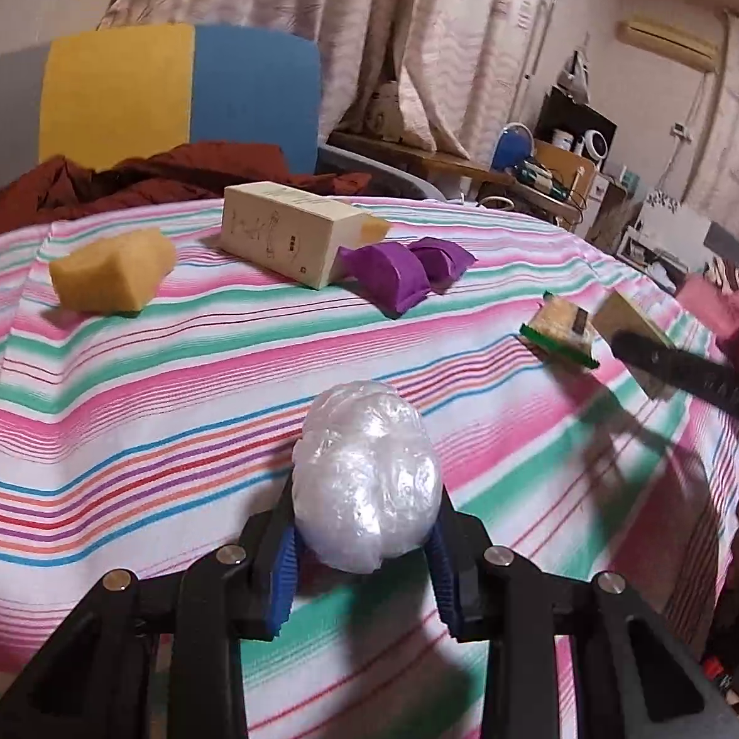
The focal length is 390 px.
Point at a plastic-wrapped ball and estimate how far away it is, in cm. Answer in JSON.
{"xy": [366, 480], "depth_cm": 9.4}
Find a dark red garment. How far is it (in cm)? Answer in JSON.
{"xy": [59, 188], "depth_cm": 37.9}
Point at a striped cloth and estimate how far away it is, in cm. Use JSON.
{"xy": [52, 449], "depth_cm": 12.0}
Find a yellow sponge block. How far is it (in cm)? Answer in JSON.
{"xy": [119, 273], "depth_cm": 16.9}
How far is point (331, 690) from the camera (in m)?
0.080
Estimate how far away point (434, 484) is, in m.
0.099
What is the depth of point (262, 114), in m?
0.803
